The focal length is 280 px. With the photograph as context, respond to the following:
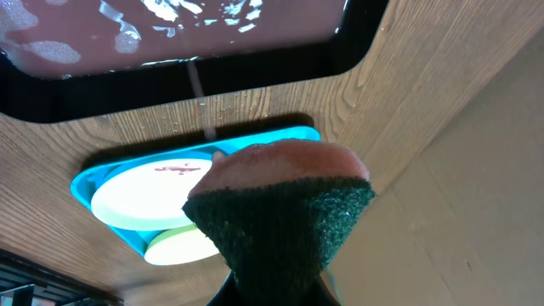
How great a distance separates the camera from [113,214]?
363 millimetres

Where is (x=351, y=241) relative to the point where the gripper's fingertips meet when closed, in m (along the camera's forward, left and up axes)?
(0.864, -0.275, -0.272)

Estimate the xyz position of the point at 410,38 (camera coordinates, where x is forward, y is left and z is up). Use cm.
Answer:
(29.9, -15.0, 12.6)

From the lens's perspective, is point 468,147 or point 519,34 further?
point 468,147

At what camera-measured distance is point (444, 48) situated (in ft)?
1.087

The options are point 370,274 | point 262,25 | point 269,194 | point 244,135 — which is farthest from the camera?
point 370,274

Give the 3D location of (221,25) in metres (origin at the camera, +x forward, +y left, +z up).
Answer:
(0.212, 0.040, 0.100)

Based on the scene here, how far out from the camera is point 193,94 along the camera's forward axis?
0.214 m

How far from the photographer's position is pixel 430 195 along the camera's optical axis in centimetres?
58.9

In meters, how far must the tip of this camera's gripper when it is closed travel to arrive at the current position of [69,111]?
0.186

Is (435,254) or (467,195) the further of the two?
(435,254)

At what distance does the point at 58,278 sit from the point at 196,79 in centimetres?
52.5

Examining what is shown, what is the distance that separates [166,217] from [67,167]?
17.1 centimetres

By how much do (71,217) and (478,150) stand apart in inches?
25.27

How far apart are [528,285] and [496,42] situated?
1.234 feet

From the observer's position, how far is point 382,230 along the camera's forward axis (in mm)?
779

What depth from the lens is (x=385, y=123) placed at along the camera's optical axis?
17.19 inches

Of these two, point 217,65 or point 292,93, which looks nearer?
point 217,65

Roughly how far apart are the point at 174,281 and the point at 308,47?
780 millimetres

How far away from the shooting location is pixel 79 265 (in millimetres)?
497

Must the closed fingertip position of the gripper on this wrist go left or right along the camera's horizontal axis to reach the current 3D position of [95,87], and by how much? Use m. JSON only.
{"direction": "left", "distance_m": 0.133}

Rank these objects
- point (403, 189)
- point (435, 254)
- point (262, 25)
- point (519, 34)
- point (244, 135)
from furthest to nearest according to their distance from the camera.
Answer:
point (403, 189)
point (435, 254)
point (519, 34)
point (244, 135)
point (262, 25)

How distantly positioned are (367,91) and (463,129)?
0.884 ft

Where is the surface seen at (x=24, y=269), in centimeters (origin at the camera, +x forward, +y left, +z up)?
(42.5, 38.6, -18.0)

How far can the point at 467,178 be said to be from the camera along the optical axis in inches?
19.75

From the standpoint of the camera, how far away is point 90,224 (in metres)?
0.396

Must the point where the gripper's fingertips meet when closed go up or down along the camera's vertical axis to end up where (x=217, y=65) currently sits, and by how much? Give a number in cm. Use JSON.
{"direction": "up", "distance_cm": 10.7}
